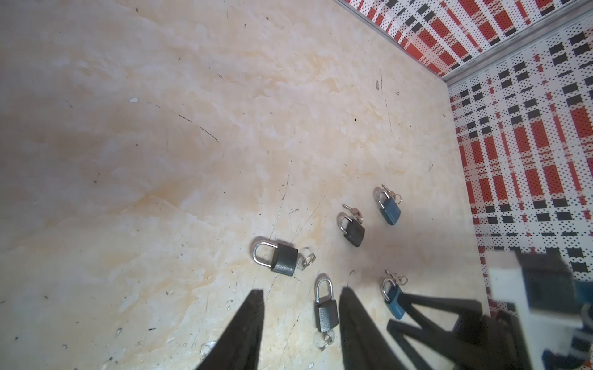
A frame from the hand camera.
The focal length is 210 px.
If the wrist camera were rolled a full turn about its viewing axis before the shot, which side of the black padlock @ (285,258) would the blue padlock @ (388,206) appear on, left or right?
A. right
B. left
A

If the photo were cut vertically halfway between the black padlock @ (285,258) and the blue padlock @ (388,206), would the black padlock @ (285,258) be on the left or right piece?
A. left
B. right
A

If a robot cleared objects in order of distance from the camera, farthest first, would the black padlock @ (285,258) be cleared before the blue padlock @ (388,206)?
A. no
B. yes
A

